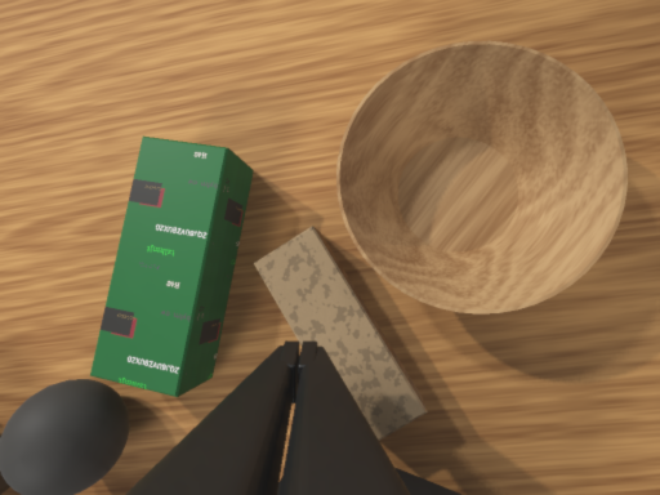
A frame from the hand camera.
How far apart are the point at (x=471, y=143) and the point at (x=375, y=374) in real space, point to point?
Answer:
10 cm.
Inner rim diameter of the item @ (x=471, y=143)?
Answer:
9 cm.
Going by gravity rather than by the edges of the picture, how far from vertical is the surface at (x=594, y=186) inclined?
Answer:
35 deg.
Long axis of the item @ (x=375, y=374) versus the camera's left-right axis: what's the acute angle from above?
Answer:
58 deg.
